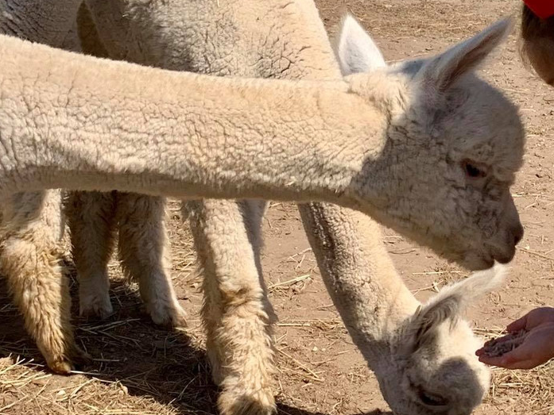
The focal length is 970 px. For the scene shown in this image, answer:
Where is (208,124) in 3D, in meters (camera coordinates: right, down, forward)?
(-0.17, -0.21, 2.44)

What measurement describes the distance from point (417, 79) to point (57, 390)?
2432 millimetres

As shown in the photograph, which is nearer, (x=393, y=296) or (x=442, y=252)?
(x=442, y=252)

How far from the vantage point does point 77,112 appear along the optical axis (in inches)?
96.7

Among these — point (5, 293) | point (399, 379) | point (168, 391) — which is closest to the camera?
point (399, 379)

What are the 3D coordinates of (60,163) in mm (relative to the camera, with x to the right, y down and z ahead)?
(-549, -112, 2499)

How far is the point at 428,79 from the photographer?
2490 millimetres

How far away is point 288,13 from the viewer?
379 cm

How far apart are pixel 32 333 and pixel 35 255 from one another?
1.22 feet

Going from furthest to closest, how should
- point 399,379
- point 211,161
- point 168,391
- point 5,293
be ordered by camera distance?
point 5,293
point 168,391
point 399,379
point 211,161

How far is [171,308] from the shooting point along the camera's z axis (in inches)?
190

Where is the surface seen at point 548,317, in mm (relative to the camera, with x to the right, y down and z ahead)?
(814, 329, 2869)

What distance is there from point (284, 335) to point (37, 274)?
118 centimetres

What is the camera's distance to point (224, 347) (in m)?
3.90

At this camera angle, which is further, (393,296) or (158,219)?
(158,219)

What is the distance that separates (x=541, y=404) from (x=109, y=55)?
2.46m

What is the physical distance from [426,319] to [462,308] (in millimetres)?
137

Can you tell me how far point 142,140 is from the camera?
2446 millimetres

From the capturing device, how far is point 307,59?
3655mm

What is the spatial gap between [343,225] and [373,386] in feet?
3.39

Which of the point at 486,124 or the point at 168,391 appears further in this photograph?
the point at 168,391

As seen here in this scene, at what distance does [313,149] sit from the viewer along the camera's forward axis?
2442 millimetres

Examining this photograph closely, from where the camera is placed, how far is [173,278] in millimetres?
5330
